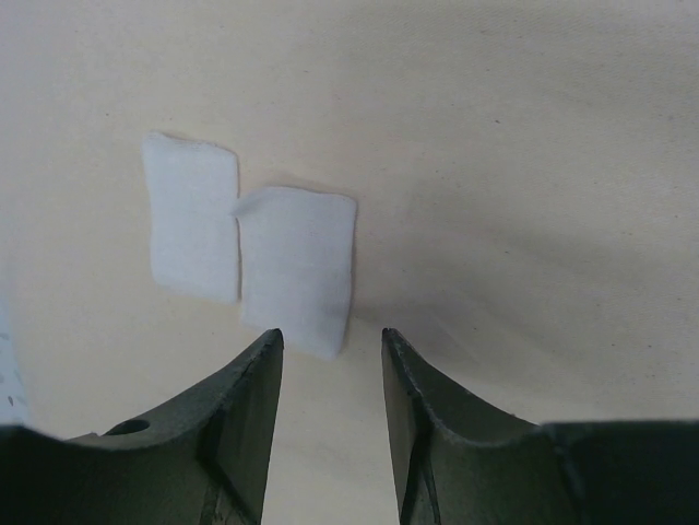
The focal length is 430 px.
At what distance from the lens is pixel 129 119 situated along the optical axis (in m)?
0.174

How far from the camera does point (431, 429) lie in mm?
69

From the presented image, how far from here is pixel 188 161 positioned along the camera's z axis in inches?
6.63

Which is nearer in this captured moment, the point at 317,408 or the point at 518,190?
the point at 518,190

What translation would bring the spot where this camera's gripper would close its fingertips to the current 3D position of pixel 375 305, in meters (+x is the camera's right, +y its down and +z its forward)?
(0.015, -0.010, 0.009)

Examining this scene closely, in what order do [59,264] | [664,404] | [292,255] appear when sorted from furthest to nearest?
[59,264] → [292,255] → [664,404]

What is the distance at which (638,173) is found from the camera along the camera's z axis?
11.3 centimetres

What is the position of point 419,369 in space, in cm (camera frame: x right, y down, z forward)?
(1.6, 2.6, 10.6)

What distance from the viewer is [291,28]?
0.447ft

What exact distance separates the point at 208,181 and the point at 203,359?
0.088 meters

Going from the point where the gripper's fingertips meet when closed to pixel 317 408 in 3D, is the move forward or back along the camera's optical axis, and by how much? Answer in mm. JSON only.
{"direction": "forward", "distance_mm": 38}

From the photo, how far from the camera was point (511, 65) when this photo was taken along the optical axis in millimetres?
116

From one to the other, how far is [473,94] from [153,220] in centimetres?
14.2

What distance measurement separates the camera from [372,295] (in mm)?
157

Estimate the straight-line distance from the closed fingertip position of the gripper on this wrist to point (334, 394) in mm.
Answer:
43

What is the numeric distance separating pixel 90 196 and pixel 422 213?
159 millimetres

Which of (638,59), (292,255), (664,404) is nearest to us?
(638,59)

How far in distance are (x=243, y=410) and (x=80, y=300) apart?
187 millimetres

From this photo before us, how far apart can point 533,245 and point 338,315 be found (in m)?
0.075

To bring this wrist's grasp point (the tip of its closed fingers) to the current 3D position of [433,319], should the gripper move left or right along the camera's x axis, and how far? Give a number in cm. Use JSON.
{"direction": "right", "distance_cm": 3.5}

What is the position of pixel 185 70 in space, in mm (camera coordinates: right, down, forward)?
(-64, -72, 156)

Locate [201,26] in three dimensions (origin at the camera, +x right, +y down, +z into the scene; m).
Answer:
(-0.054, -0.084, 0.148)

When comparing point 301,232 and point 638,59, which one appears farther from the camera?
point 301,232

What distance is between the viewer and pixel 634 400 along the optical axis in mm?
132

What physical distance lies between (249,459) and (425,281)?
0.080 m

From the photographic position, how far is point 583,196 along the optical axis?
120 mm

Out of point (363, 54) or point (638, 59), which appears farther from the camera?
point (363, 54)
